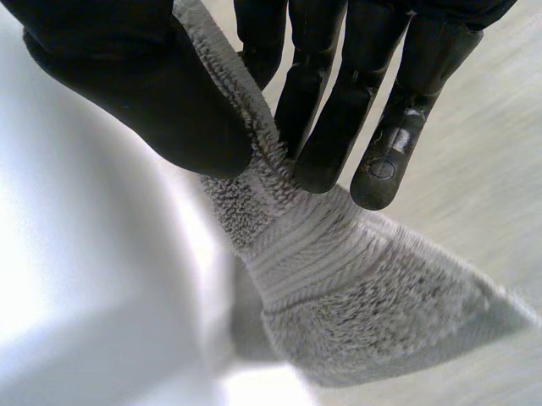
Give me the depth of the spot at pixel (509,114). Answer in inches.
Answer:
19.6 in
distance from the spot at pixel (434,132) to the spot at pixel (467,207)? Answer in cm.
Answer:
12.9 cm
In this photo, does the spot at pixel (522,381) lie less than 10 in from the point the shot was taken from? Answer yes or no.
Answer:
No
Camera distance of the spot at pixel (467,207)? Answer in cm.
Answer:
51.3 cm
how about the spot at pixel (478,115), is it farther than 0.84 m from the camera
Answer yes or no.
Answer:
No
